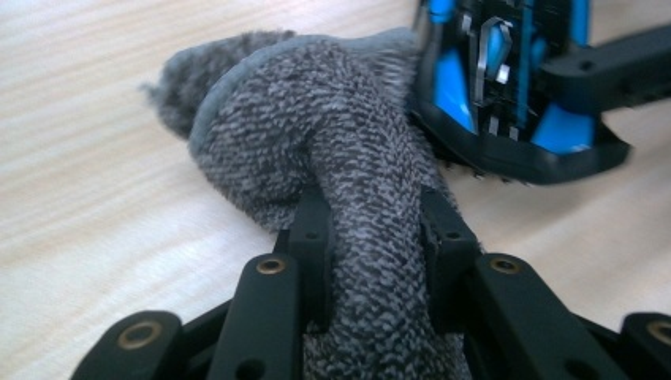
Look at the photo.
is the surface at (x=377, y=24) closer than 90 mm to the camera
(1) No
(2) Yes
(1)
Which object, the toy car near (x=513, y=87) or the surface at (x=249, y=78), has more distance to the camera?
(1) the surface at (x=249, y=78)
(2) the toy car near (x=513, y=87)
(2)
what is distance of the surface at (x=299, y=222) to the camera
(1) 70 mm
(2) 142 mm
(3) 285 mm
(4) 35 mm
(1)
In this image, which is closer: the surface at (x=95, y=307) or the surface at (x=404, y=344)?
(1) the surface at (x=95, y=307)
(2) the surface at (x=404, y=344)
(2)
